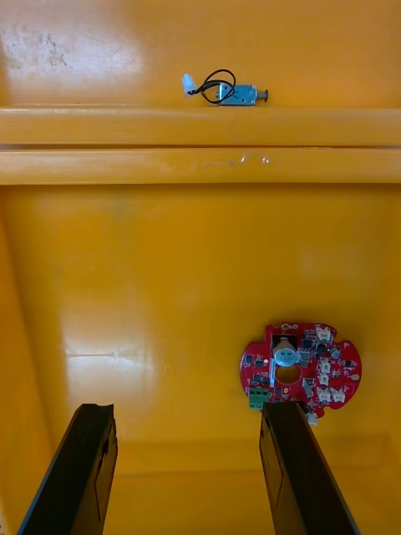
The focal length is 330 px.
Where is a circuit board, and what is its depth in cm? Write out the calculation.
Pixel: (303, 373)
Edge pixels: (243, 354), (358, 385)
Span in the image = sqrt((358 - 243)^2 + (385 - 354)^2) = 119 px
True span ≈ 9.0 cm
Depth = focal length * true span / span in the image = 330 * 9.0 / 119 = 25.0 cm
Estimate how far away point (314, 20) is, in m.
0.179
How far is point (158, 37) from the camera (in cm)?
18.0
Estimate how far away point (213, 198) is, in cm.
21.0
